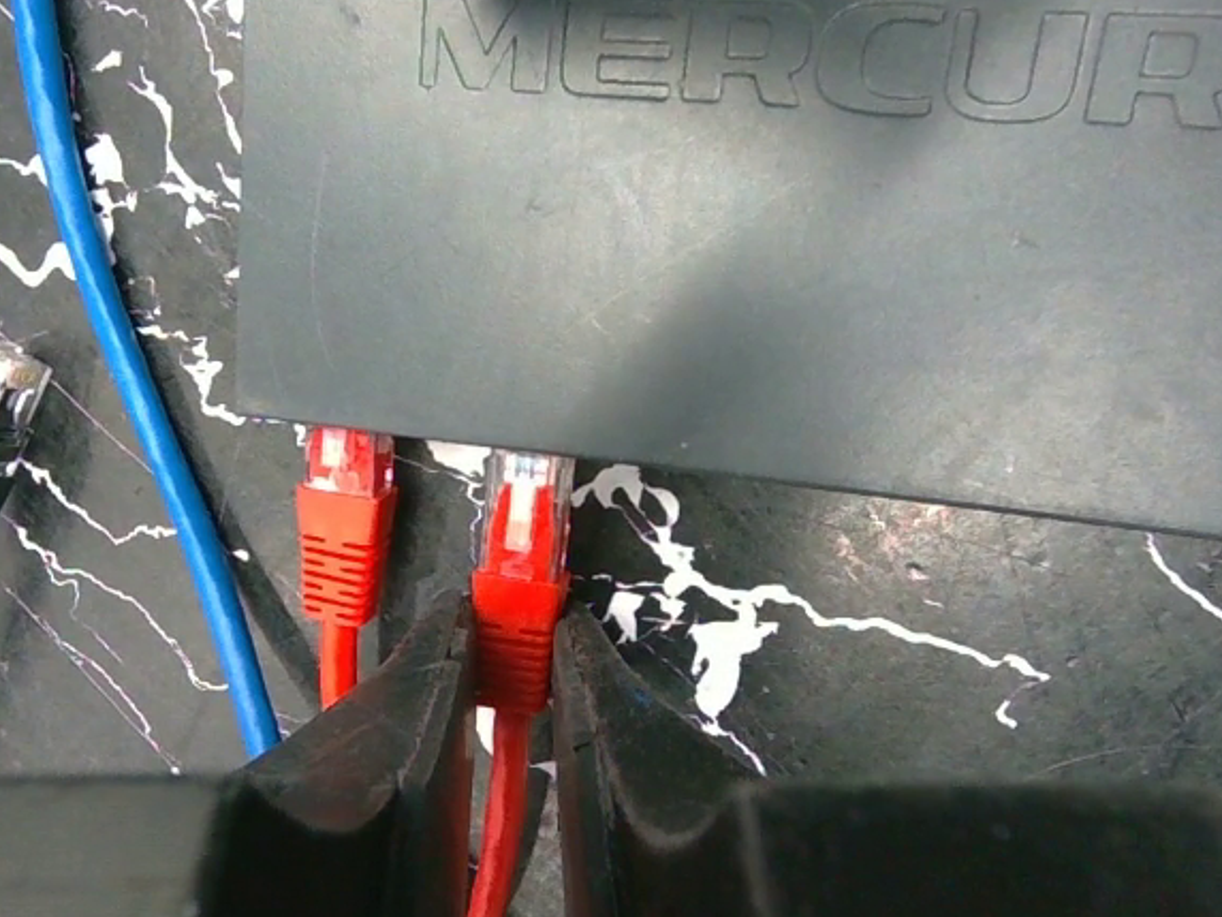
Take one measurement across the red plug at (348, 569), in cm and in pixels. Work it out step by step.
Physical size ≈ 1.2 cm
Endpoints: (302, 563), (381, 574)
Size in pixels = √((381 − 302)² + (574 − 563)²) = 80 px
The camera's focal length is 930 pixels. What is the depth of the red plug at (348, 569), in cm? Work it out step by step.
Depth = focal length × physical size ÷ size in pixels = 930 × 1.2 ÷ 80 = 13.9 cm
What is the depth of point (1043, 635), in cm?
13.6
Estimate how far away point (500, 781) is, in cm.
14.2
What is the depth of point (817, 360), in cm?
11.0
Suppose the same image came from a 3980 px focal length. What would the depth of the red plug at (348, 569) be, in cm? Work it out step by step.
Depth = focal length × physical size ÷ size in pixels = 3980 × 1.2 ÷ 80 = 59.7 cm
